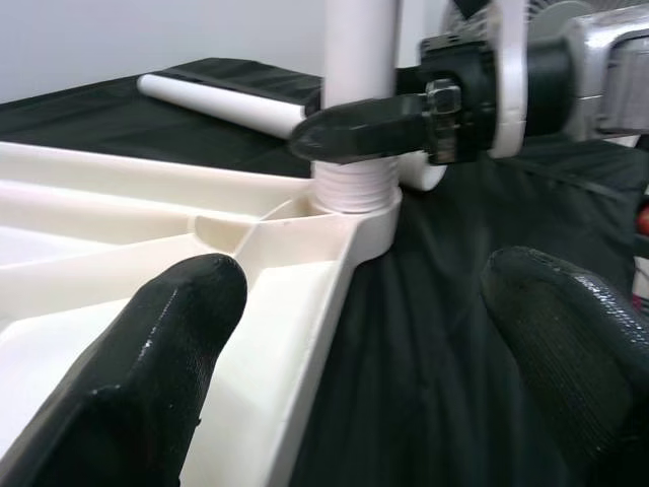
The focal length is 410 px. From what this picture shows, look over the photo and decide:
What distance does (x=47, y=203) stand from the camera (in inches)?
9.77

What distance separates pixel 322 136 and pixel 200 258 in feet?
0.448

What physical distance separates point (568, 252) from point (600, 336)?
0.226 metres

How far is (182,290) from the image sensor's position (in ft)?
0.243

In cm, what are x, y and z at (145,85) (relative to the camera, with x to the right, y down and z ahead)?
(-20.6, -17.7, 45.3)

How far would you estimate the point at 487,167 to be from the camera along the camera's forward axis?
35.5 cm

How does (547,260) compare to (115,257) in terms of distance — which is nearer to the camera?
(547,260)

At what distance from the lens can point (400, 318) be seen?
8.20 inches

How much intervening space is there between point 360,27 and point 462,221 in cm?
14.5

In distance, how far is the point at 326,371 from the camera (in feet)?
0.601

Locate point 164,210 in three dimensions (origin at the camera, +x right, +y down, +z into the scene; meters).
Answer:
(-0.097, -0.021, 0.238)

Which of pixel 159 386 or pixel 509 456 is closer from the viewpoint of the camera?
pixel 159 386

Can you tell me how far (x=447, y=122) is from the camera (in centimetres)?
20.0

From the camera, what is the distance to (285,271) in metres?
0.214

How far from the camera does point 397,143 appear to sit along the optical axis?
20.7 cm

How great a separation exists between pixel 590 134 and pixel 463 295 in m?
0.102

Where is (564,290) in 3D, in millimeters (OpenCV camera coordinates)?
(40, 8, 71)

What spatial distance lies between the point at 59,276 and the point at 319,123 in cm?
15.2

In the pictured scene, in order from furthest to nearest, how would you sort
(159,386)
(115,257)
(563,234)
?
(563,234)
(115,257)
(159,386)

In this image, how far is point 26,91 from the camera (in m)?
0.470

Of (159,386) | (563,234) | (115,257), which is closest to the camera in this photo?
(159,386)

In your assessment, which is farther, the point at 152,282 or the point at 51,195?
the point at 51,195

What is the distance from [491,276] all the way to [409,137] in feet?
0.414
